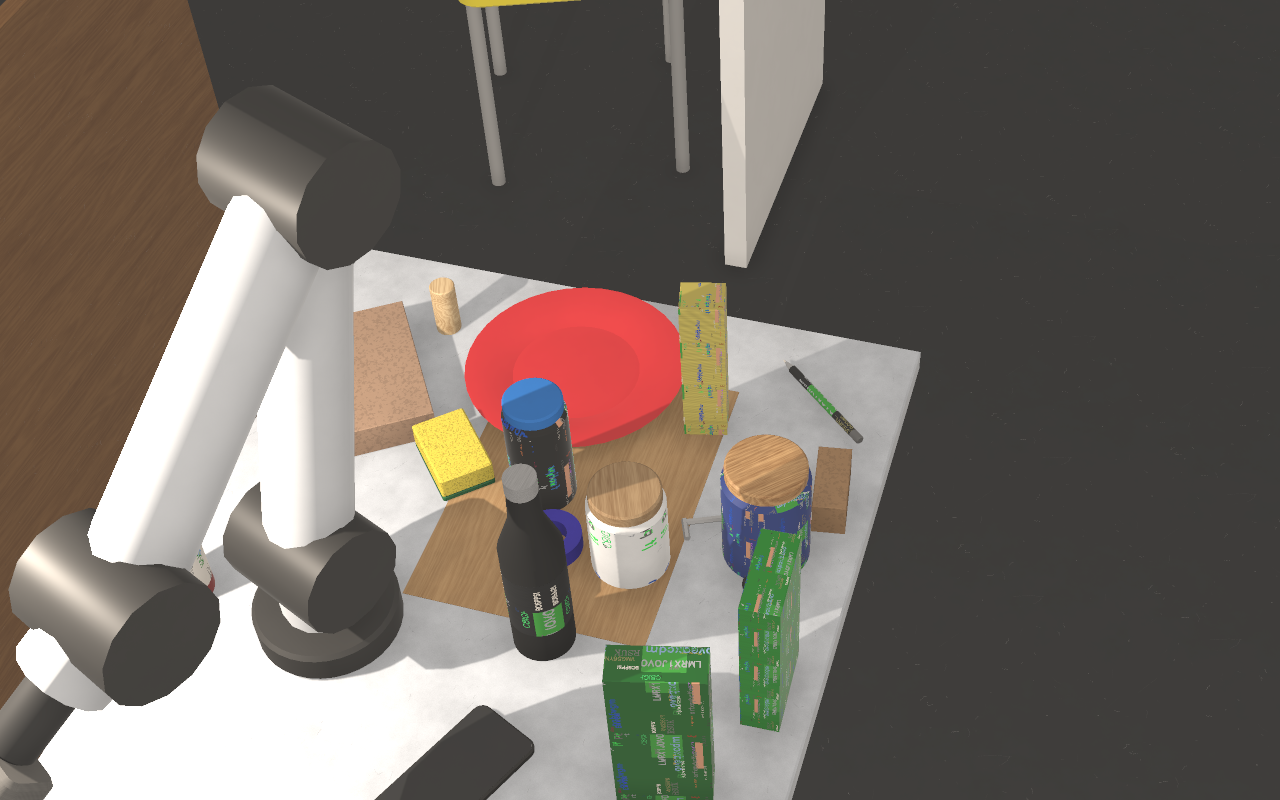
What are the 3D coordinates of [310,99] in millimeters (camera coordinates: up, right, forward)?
(659, -723, 3730)

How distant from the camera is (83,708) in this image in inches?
50.56

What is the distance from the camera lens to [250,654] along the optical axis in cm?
161.8

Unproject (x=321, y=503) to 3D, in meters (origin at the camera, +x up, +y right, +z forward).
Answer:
(-0.090, -0.277, 1.480)

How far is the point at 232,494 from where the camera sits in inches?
69.18

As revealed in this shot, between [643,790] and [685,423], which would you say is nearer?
[643,790]

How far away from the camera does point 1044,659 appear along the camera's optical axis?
8.654ft

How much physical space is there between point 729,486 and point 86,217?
2.348 ft

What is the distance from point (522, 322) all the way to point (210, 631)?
670mm

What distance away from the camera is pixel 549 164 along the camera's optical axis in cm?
353.1

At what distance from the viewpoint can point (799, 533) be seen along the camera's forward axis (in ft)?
5.247

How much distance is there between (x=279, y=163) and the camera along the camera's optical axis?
1269mm

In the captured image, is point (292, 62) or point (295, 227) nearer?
point (295, 227)

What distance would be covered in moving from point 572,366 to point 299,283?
58.1cm

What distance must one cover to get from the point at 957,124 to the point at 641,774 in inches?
93.39

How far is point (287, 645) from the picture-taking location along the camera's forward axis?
5.185ft

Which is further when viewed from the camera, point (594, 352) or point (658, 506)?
point (594, 352)
